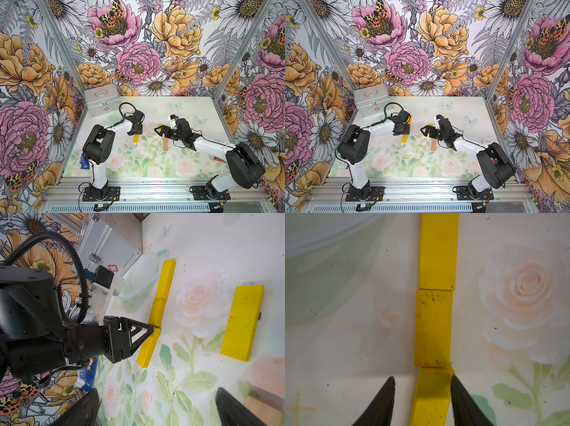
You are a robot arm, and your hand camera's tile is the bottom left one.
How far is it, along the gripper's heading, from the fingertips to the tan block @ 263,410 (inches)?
0.5 in
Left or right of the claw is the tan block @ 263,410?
right
